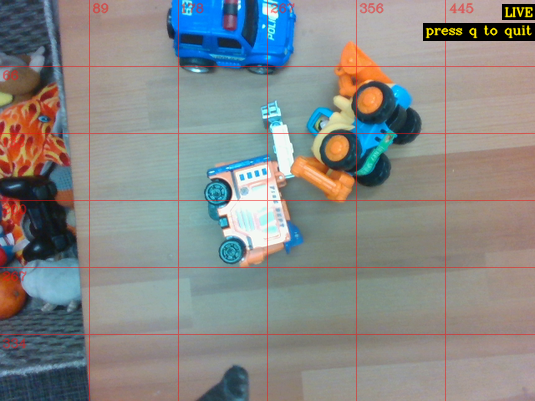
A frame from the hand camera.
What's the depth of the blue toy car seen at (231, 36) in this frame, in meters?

0.406 m

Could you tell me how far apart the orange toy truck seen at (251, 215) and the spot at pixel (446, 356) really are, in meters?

0.209 m

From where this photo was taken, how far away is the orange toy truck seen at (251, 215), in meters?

0.404 m

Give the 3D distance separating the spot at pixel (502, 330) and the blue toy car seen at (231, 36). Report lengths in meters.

0.335 m

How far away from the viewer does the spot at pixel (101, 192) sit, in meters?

0.450 m

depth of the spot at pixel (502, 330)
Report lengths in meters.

0.438 m

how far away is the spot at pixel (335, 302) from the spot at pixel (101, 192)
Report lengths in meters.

0.227 m

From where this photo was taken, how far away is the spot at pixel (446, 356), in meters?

0.437 m

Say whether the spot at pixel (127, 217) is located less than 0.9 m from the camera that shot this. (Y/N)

Y

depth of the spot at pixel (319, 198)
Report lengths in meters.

0.447 m

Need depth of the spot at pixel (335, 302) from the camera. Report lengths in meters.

0.441 m

